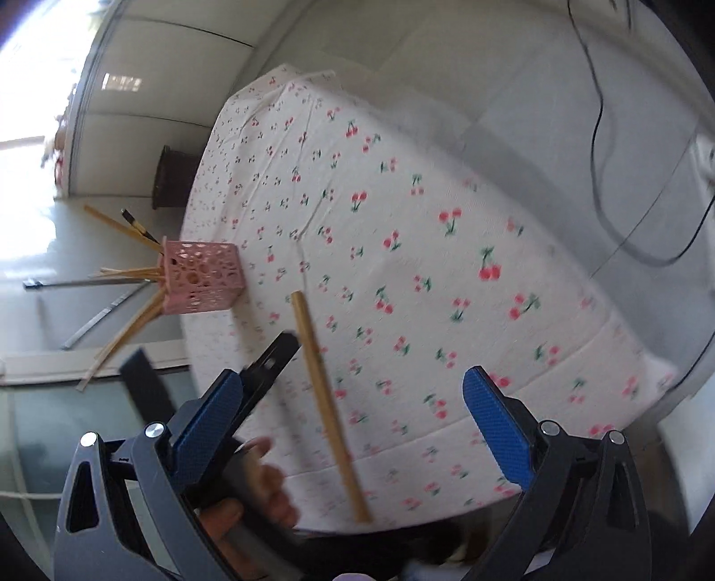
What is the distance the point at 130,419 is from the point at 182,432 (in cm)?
61.8

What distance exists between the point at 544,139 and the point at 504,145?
0.07 meters

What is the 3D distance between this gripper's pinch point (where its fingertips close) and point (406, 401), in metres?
0.07

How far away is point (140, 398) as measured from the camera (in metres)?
0.14

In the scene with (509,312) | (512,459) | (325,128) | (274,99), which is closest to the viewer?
(512,459)

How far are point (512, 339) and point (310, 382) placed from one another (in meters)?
0.18

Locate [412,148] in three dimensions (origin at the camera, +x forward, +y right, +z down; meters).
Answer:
(0.167, 0.041, -0.101)

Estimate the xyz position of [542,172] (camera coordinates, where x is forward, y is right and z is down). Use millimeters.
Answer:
(301, 276, -179)

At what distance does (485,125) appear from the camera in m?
0.35

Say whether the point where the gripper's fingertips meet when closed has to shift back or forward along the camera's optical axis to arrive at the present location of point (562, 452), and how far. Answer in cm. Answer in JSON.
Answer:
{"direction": "back", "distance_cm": 7.9}

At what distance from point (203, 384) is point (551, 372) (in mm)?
595

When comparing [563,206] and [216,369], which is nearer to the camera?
[563,206]

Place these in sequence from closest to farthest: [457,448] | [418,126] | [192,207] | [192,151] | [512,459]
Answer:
[512,459], [457,448], [418,126], [192,207], [192,151]

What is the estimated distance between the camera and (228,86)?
809 millimetres

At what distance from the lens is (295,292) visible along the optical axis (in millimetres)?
246

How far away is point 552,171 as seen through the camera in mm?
290

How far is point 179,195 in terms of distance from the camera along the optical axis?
84.6 cm

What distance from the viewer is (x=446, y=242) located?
0.15 meters

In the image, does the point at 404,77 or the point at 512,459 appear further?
the point at 404,77

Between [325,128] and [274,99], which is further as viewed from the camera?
[274,99]

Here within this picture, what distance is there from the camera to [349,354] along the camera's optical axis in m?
0.21

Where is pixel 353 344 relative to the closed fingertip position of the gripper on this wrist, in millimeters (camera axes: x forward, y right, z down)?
(79, -1, 1)

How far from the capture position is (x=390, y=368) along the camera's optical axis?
186 millimetres

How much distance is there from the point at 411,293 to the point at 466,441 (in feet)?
0.34

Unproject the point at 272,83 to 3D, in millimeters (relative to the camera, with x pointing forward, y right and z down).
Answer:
(345, -134, -353)

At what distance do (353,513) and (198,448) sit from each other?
0.795 ft

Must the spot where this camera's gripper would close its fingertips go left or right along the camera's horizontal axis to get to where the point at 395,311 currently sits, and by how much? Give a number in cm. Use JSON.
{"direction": "right", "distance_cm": 2.7}
